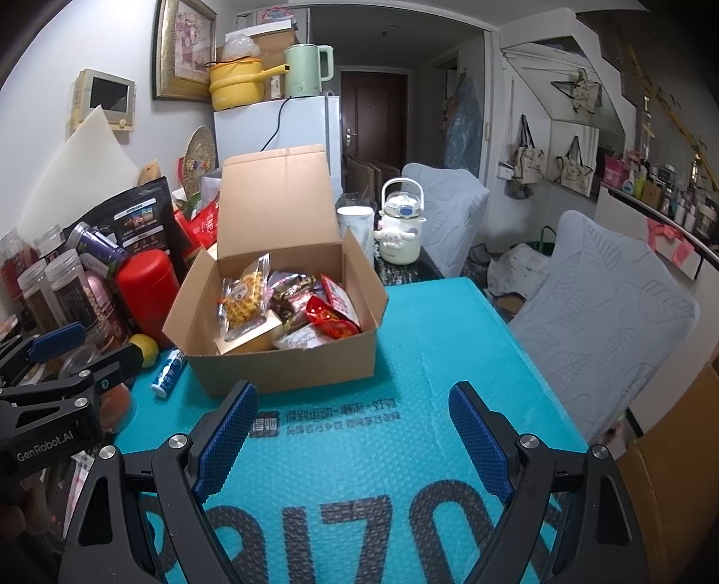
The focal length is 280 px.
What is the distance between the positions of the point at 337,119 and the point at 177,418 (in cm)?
108.5

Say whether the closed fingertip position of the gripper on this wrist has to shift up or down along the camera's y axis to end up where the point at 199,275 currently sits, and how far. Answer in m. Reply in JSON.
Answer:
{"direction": "up", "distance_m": 0.085}

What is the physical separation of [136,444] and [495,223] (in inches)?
91.24

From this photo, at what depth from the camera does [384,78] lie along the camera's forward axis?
282.2cm

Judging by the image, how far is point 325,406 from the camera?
328 mm

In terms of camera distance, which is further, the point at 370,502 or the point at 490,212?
the point at 490,212

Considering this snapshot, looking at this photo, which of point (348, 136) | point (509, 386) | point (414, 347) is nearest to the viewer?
point (509, 386)

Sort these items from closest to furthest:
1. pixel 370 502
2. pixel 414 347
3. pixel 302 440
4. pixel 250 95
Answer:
pixel 370 502 < pixel 302 440 < pixel 414 347 < pixel 250 95

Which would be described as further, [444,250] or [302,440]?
[444,250]

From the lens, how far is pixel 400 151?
3485 mm

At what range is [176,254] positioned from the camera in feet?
1.448

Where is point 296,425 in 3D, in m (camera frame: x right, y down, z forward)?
(-0.068, 0.141, 0.304)

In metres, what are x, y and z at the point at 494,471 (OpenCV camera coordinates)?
(0.042, 0.048, 0.063)

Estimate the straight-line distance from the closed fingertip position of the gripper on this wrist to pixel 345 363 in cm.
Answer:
20.4

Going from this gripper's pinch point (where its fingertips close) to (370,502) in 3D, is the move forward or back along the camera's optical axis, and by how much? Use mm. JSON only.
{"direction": "forward", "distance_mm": 99}

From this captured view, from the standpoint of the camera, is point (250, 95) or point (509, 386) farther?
point (250, 95)

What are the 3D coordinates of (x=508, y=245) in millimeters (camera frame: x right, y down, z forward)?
(1292, -513, 2003)

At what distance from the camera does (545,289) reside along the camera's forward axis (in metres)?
0.581

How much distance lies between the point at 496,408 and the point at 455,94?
7.989 ft

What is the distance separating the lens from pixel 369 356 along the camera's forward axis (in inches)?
13.28

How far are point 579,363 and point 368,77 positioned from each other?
4027 mm

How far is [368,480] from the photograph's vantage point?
0.818ft

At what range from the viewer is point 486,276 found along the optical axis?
1615 mm

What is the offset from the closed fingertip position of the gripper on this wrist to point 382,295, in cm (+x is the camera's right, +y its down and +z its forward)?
(3.2, -4.9, 18.4)

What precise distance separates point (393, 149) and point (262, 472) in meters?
4.068

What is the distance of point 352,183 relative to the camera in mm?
1376

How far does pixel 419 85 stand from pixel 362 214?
3513 mm
